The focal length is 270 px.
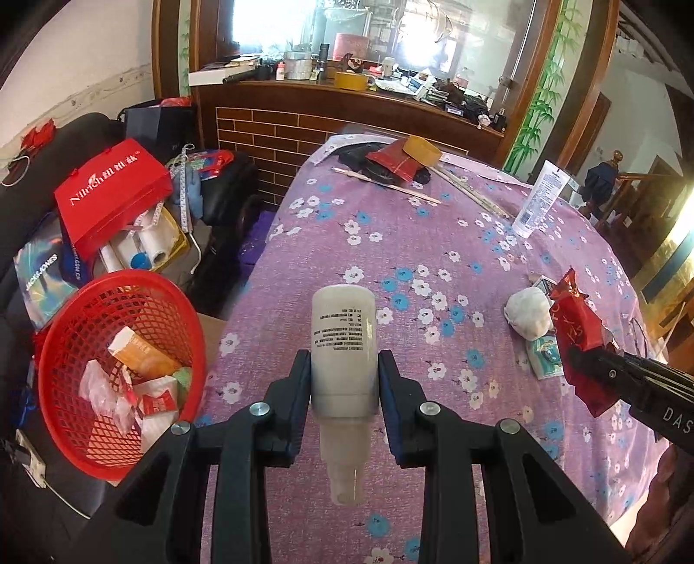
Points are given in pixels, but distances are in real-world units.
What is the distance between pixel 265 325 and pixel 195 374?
8.4 cm

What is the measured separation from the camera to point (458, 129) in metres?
0.697

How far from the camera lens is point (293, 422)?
0.252 ft

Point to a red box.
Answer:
[113,195]

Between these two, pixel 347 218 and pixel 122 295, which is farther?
pixel 347 218

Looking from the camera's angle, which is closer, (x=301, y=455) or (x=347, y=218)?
(x=301, y=455)

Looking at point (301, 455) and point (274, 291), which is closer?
point (301, 455)

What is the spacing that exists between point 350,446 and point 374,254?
0.255 m

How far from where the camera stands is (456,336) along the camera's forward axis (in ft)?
0.883

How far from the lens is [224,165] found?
0.795m

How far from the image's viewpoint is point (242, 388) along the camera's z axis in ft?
0.652

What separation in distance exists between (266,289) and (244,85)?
0.886 metres

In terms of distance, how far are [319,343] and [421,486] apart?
17.1 cm

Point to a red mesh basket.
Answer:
(83, 321)

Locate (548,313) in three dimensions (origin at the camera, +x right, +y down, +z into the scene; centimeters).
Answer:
(24.0, 3.0, 24.7)

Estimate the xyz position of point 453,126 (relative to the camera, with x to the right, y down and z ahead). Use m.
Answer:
(0.348, -0.523, 0.691)

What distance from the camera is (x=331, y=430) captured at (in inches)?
4.05

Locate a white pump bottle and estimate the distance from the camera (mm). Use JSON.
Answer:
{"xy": [344, 334], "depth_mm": 106}

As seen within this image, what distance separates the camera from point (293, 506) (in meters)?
0.148

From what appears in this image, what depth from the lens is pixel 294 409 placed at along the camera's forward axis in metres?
0.082
